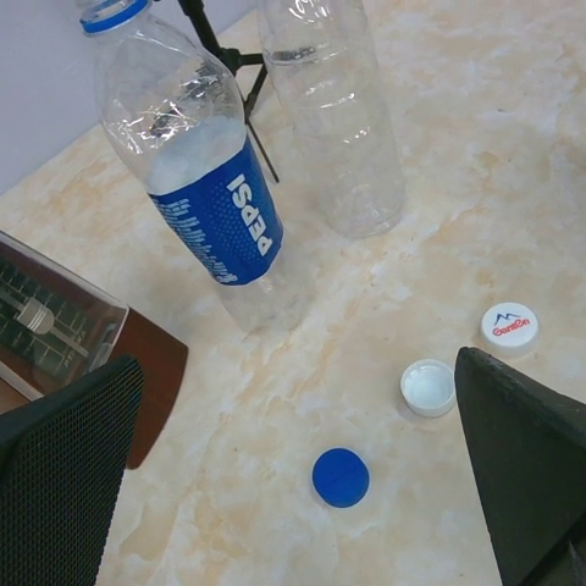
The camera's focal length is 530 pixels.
Input: Looking at this frame, how far are the fingertips from the white cap at (508,322) in centimetres?
Output: 19.9 centimeters.
Input: Exercise: find the lateral displacement from the fingertips to the blue cap at (338,470). Measure in centimetres.
Output: 2.2 centimeters to the right.
Input: What distance along the pointing axis separates the jaws from the blue cap at (338,470) in centimetres?
Output: 3.1 centimeters.
